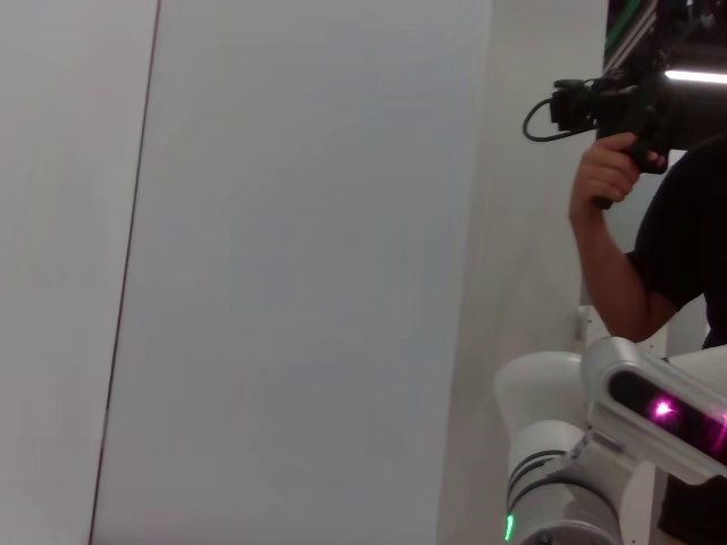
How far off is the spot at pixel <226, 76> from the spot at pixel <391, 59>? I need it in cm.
17.9
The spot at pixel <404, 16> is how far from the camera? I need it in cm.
75.3
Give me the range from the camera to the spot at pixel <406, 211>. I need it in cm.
75.1
